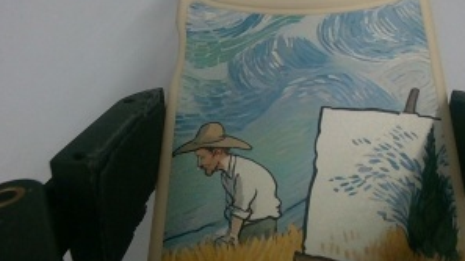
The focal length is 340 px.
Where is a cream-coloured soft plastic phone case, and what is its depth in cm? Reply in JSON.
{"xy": [309, 125], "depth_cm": 8.4}
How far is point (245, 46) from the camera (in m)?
0.092
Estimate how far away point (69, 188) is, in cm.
6.1
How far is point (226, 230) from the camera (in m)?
0.077
